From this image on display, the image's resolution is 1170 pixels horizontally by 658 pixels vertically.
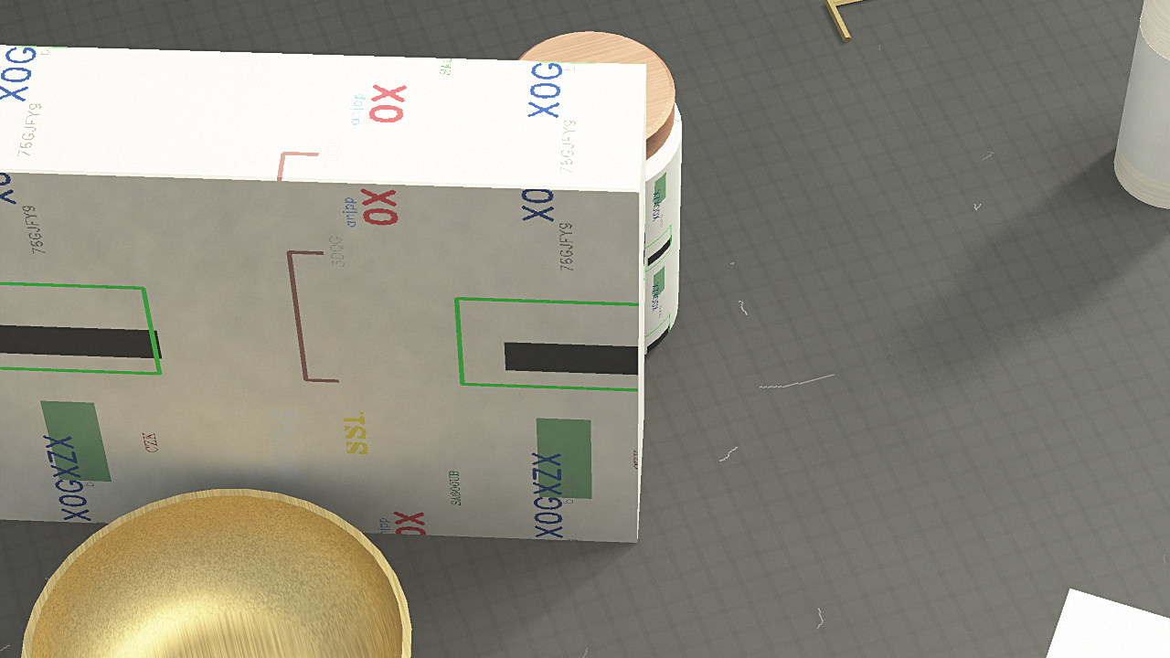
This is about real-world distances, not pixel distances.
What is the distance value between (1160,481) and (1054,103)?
195 mm

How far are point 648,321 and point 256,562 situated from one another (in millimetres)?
175

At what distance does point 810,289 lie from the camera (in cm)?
115.9

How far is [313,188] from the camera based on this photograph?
941 mm

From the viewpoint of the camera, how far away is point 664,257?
43.23 inches

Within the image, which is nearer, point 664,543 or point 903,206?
point 664,543

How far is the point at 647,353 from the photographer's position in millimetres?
1139

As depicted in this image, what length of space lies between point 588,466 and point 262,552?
0.398ft

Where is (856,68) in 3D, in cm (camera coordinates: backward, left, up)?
(-123.5, -11.3, 10.8)

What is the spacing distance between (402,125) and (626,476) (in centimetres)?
16.9

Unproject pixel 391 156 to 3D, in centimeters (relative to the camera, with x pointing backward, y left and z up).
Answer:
(-94.5, 6.2, 5.5)

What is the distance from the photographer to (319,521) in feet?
3.44

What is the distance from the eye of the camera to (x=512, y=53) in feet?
4.08

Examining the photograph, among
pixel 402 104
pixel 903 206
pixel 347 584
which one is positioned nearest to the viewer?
pixel 402 104

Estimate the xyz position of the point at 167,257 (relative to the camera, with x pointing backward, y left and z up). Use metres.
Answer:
(-0.971, 0.137, 0.023)

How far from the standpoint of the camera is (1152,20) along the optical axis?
1.12 metres

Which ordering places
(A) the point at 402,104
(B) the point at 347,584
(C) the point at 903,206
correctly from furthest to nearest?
(C) the point at 903,206 > (B) the point at 347,584 > (A) the point at 402,104

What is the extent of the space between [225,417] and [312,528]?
0.05 m

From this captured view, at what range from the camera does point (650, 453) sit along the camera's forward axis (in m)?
1.11

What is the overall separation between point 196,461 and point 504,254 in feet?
0.54

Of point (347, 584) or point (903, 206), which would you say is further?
point (903, 206)

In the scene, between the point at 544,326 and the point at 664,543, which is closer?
the point at 544,326

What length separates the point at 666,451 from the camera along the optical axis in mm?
1109
